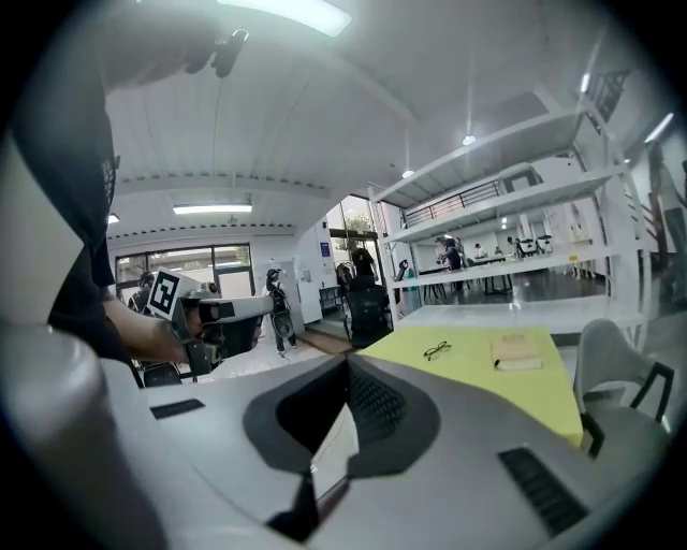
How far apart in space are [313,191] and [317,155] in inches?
31.71

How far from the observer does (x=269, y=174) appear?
2197 mm

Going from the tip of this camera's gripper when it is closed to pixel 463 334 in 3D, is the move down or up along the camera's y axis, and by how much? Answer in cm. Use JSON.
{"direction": "down", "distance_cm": 23.7}

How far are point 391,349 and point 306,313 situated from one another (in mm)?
3647

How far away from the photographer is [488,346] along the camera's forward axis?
49.1cm

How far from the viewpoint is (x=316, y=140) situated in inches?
67.87

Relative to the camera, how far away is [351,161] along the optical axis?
2.250 meters

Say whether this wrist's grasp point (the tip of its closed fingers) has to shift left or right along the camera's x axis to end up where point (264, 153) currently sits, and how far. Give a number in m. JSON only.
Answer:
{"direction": "left", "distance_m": 1.071}

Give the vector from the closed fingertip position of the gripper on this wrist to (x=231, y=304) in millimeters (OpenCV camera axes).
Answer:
(-142, -15, 79)

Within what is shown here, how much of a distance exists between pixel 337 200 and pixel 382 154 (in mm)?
1264

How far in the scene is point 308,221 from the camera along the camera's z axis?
4.103 m

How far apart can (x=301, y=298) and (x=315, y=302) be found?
1.349 ft

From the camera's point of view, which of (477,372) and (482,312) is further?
(482,312)

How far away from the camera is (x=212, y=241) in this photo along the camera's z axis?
11.921 ft

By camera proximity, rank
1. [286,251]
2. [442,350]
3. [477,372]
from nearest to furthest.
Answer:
[477,372]
[442,350]
[286,251]

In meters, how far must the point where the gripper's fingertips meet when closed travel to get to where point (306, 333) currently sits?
3.949

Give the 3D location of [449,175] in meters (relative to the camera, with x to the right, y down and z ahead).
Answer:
(0.908, -0.874, 1.151)

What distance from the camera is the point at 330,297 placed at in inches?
197.88

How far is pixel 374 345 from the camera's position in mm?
827

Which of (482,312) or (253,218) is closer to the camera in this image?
(482,312)

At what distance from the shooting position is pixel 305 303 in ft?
13.574

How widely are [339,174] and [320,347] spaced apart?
3085 millimetres

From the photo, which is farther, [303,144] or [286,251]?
[286,251]

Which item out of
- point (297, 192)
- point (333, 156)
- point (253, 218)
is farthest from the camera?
point (253, 218)

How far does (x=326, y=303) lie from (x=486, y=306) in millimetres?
4174

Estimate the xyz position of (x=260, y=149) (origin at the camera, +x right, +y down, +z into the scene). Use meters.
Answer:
(-1.101, -1.625, 1.653)

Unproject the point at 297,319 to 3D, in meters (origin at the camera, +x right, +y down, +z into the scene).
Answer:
(-1.208, 1.123, 3.963)
